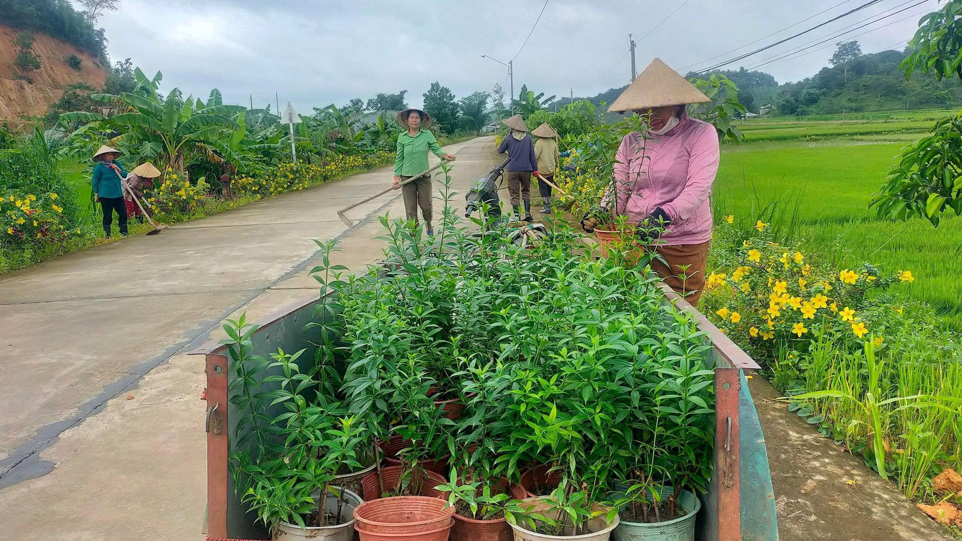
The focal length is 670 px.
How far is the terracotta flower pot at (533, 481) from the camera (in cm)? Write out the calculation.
Edge pixels: (512, 487), (561, 478)
Real size ~ 14.5 cm
Size in pixels = sqrt((561 - 512)**2 + (487 - 478)**2) = 50 px
Distance from the camera = focal length * real size / size in pixels = 670 * 14.5 / 50 = 194.3 cm
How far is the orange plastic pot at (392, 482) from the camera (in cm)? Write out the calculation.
Edge pixels: (361, 485), (446, 480)
Real size ~ 25.5 cm
Size in pixels = sqrt((446 - 361)**2 + (485 - 480)**2) = 85 px
Distance from the camera = focal length * real size / size in pixels = 670 * 25.5 / 85 = 201.0 cm
